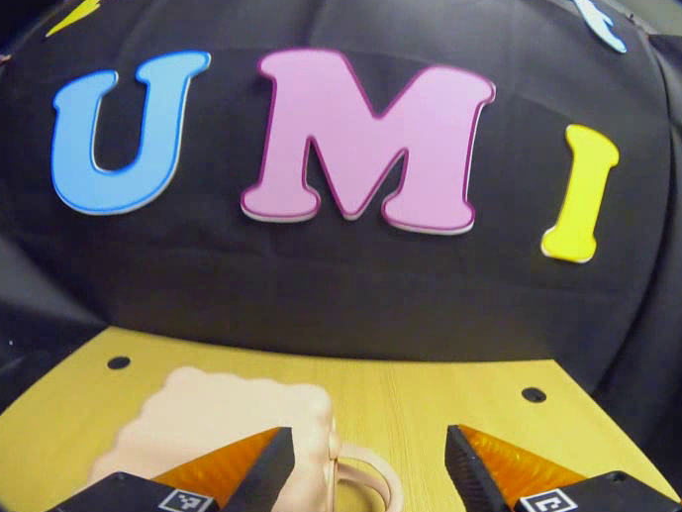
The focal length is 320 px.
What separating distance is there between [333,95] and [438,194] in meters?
0.226

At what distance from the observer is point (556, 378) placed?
56.2 centimetres

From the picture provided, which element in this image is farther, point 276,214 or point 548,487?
point 276,214

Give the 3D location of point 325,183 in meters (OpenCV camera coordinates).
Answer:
(-0.024, -0.118, 0.443)

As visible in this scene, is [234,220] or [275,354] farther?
[275,354]

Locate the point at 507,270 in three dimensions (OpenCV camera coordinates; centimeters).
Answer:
(29.0, 2.5, 49.9)

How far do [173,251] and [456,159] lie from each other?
0.486 metres

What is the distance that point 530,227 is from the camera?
1.531 feet

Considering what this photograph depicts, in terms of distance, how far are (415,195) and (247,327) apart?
0.405 meters

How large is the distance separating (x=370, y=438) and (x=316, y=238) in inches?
14.65

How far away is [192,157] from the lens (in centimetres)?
41.7

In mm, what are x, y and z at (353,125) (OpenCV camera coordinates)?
(14, -208, 409)

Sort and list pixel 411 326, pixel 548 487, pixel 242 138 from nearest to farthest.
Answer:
pixel 548 487, pixel 242 138, pixel 411 326

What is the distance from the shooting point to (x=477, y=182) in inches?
17.34

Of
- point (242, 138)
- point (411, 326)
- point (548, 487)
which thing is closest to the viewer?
point (548, 487)

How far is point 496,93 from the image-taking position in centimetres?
39.1

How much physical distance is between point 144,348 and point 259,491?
0.681 m

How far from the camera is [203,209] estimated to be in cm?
45.8

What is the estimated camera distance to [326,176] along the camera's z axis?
43.5cm

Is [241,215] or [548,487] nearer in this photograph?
[548,487]

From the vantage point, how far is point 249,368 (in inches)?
22.88

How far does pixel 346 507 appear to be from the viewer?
0.275 metres

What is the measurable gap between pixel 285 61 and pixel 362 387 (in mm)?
638
